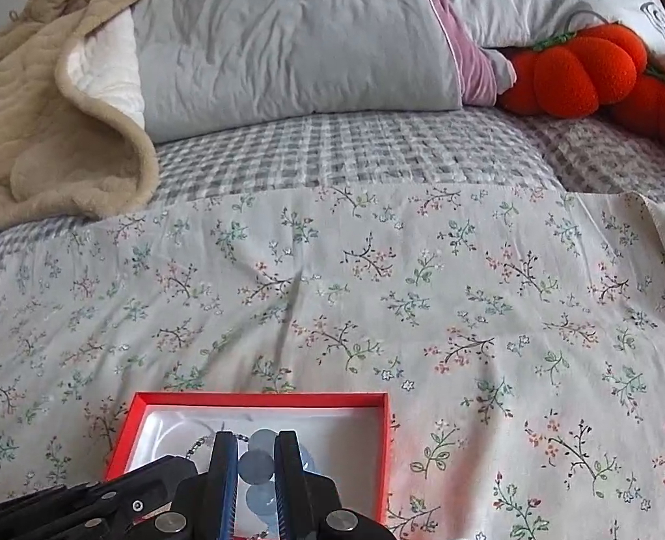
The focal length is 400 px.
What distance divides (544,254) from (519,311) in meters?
0.085

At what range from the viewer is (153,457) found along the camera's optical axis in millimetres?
234

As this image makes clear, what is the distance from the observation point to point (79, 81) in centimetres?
58.7

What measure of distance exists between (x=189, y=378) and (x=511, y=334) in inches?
11.06

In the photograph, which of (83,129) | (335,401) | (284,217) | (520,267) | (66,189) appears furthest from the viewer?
(83,129)

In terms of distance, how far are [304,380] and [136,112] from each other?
21.40 inches

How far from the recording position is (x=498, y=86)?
0.626 m

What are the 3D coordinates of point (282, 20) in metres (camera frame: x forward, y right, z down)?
(0.603, -0.064, -0.444)

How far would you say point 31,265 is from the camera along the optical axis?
52.0cm

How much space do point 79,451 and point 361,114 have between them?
67.9 centimetres

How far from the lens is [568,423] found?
0.244 m

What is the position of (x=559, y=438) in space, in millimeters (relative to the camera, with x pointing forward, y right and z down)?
(237, 170, 109)

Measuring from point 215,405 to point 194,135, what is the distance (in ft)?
2.061

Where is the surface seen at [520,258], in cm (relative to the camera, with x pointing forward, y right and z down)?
(38.9, 19.9, -1.9)

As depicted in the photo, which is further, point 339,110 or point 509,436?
point 339,110

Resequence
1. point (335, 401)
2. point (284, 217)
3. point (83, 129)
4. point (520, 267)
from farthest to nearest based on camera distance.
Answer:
1. point (83, 129)
2. point (284, 217)
3. point (520, 267)
4. point (335, 401)

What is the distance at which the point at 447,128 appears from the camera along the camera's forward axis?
60.1cm

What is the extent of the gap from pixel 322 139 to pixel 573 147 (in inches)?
16.05

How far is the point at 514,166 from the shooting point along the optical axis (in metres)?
0.473

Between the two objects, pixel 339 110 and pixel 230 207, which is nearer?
pixel 230 207

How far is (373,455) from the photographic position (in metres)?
0.208

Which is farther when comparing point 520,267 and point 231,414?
point 520,267

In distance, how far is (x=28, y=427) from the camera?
0.288 metres
